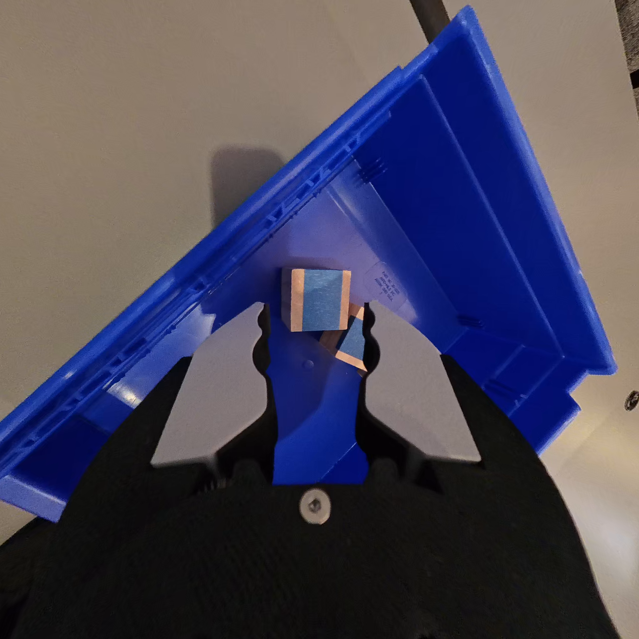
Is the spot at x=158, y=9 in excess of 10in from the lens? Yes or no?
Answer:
no
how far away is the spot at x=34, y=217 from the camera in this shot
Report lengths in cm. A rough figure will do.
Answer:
15cm
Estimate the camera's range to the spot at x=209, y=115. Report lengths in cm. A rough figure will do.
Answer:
17cm
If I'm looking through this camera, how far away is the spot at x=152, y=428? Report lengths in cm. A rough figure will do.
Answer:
7cm
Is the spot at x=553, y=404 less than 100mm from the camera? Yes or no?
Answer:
no
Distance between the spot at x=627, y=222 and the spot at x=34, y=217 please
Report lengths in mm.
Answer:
518mm
